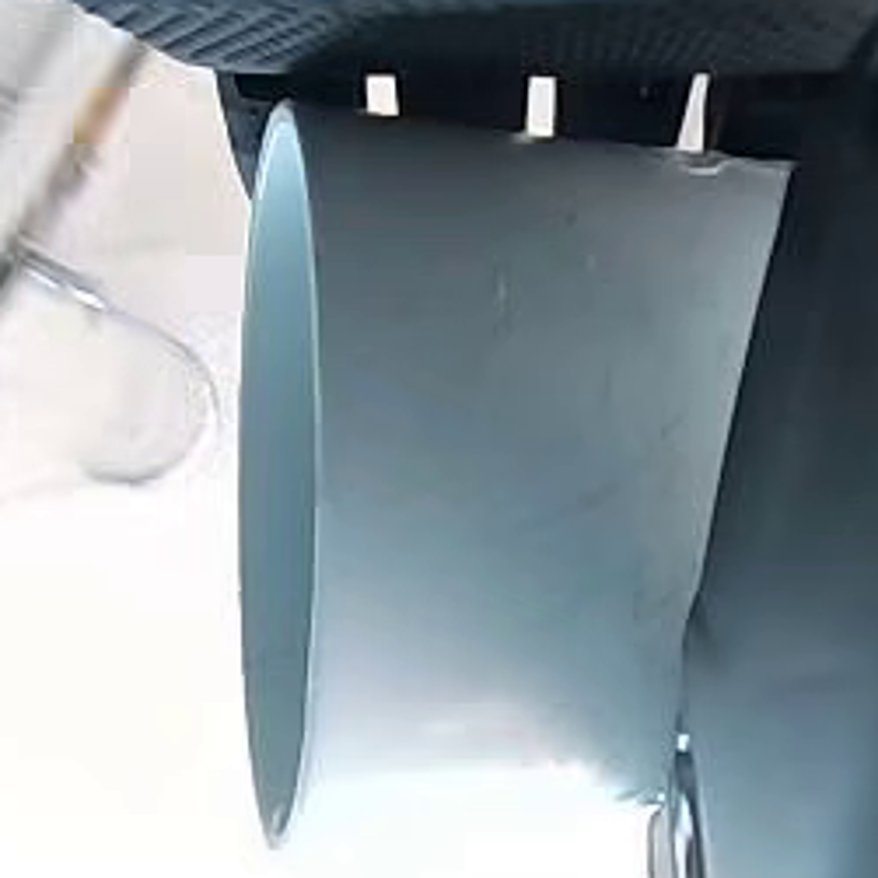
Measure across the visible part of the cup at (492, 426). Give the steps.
True size: about 6.4 cm
Edges: (445, 830), (526, 139)
Size in the image = sqrt((526 - 445)^2 + (830 - 139)^2) = 696 px
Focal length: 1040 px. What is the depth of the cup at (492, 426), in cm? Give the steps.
Depth = focal length * true size / size in the image = 1040 * 6.4 / 696 = 9.6 cm
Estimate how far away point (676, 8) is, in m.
0.08
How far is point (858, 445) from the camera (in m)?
0.06
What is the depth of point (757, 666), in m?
0.07
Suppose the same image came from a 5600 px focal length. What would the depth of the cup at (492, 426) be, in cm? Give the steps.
Depth = focal length * true size / size in the image = 5600 * 6.4 / 696 = 51.5 cm
